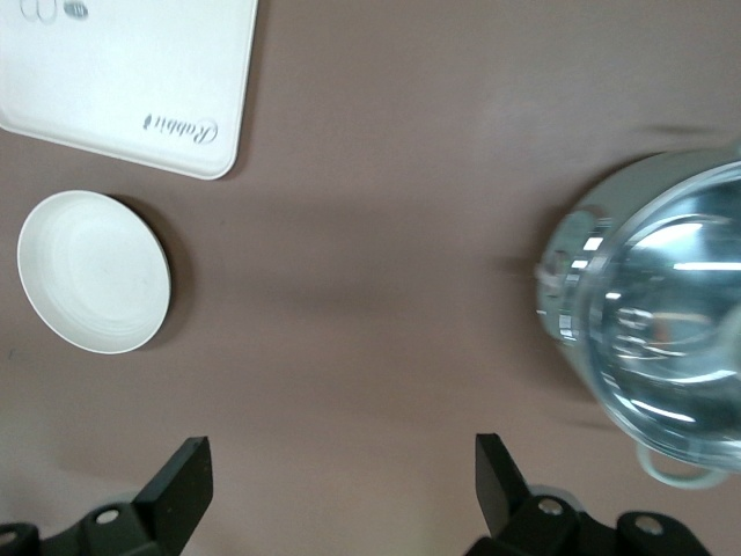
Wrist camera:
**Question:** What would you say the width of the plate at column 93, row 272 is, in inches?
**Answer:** About 8 inches

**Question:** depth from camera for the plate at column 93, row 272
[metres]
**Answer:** About 0.55 metres

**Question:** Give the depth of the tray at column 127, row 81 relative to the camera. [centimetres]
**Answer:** About 48 centimetres

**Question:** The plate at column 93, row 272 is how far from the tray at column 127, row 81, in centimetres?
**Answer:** About 23 centimetres

